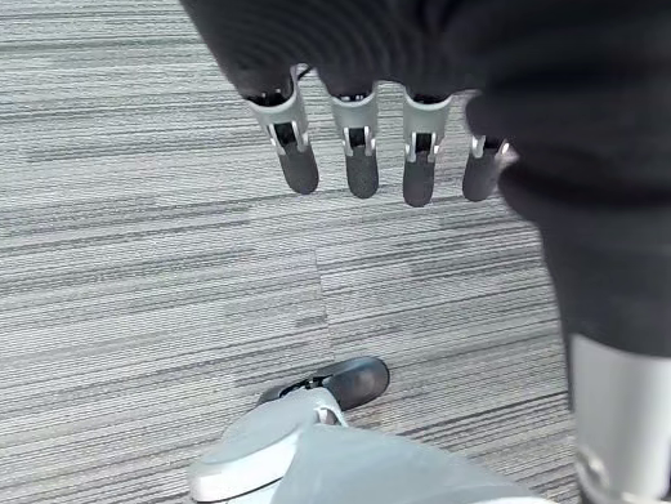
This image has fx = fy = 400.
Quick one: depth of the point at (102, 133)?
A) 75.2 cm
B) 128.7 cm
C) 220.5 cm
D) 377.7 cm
A
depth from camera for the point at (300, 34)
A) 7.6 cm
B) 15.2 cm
A
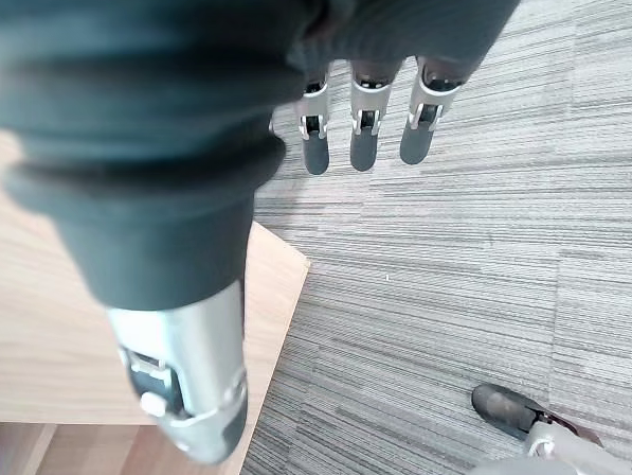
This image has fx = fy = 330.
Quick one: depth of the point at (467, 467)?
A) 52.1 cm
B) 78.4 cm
A
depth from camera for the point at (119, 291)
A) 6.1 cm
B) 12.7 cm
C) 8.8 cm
A
